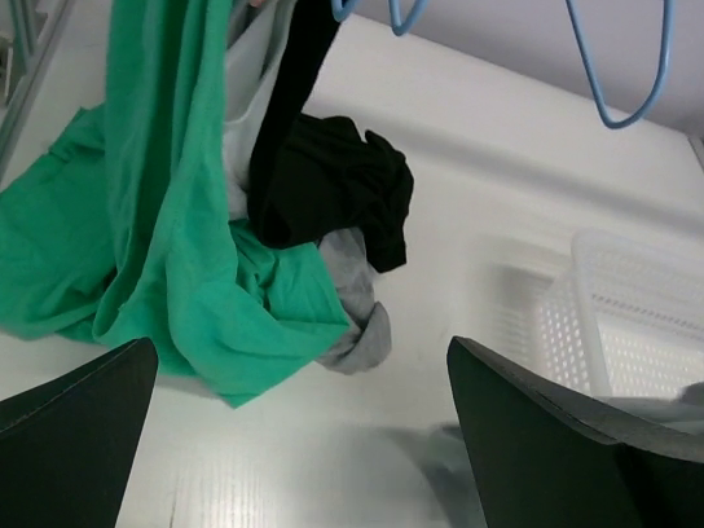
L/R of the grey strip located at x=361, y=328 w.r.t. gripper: right
